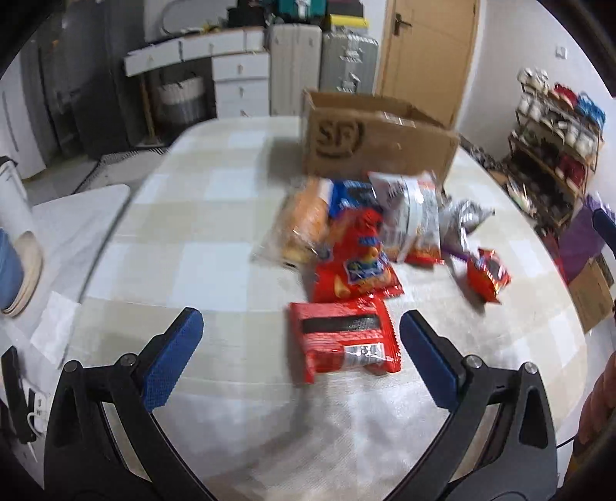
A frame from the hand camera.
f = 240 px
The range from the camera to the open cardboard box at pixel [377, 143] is 27.4 centimetres.
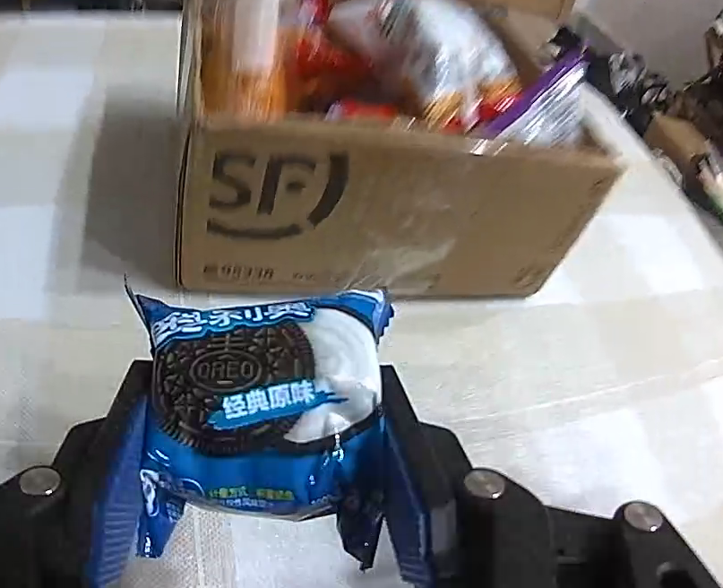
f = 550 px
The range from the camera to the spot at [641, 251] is 43.7 centimetres.
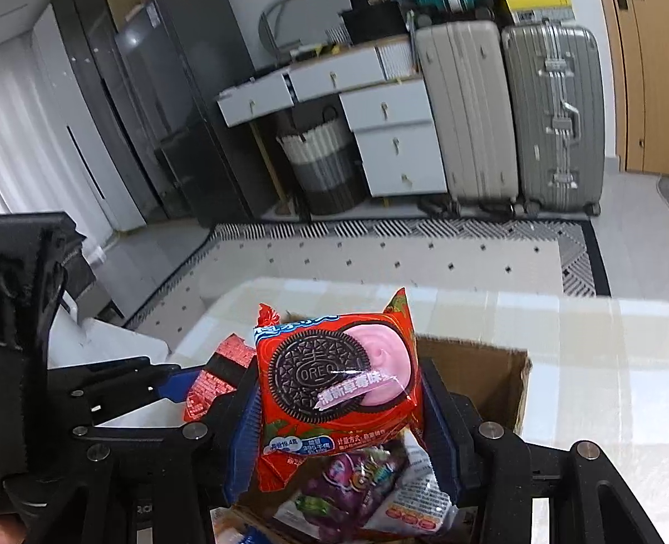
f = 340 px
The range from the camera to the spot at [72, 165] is 283.0 centimetres.
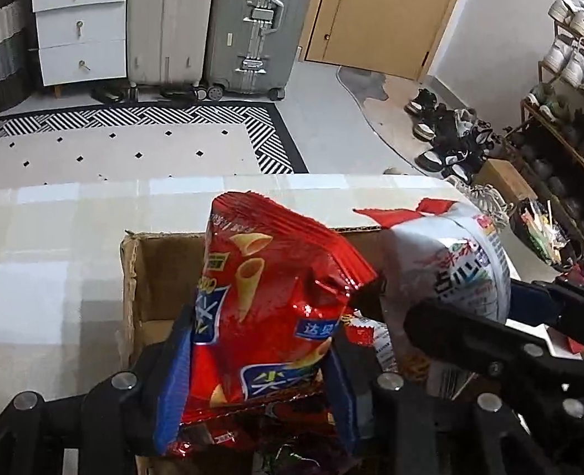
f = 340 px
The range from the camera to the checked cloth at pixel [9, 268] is 23.9 centimetres.
